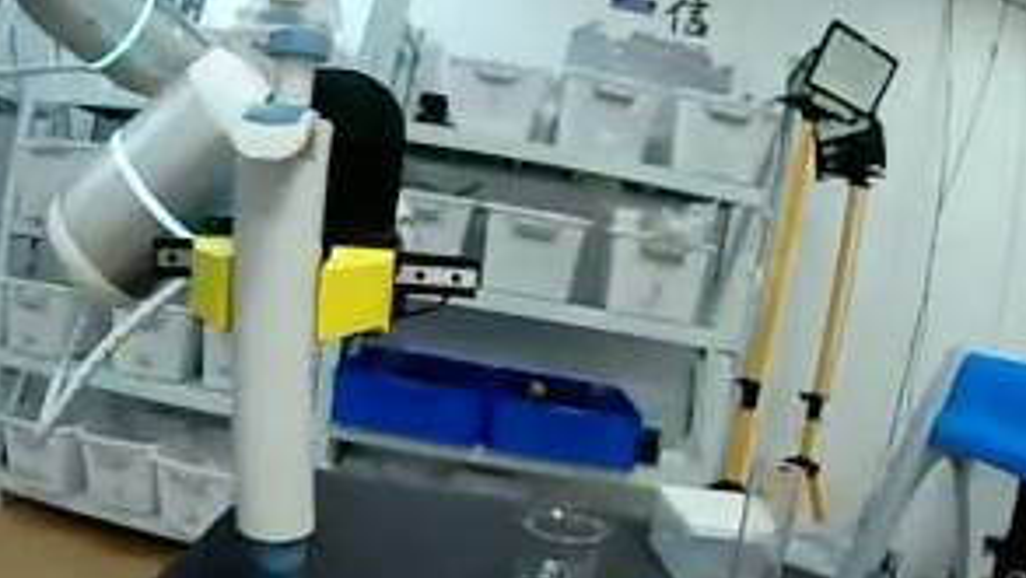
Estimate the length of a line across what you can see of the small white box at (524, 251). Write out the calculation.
True span ≈ 23.7 cm
Edges: (488, 245), (575, 260)
Apparent span = √((575 − 488)² + (260 − 245)²) = 88 px
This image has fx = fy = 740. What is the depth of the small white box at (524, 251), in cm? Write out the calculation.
Distance from the camera = focal length × true span / apparent span = 740 × 23.7 / 88 = 199.3 cm
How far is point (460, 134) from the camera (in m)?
1.898
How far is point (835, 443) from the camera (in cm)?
269.7
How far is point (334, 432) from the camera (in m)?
1.931
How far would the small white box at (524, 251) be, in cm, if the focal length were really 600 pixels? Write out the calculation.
Distance from the camera = focal length × true span / apparent span = 600 × 23.7 / 88 = 161.6 cm
